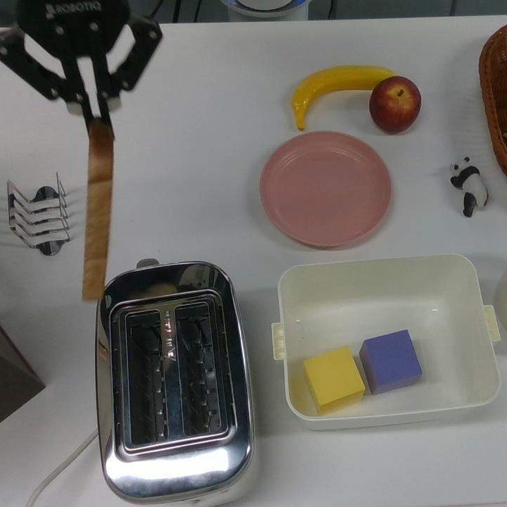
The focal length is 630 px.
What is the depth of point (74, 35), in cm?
48.5
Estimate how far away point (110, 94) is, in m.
0.521
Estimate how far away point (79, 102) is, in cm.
51.8
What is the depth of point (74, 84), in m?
0.507
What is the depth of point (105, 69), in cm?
50.3
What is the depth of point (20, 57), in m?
0.482
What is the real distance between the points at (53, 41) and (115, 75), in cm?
6.2
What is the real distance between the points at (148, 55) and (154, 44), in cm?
1.1
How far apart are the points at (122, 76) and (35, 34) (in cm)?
7.0
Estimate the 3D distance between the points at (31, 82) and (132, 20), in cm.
9.4
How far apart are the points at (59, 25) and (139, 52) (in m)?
0.062
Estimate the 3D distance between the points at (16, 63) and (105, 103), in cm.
7.3
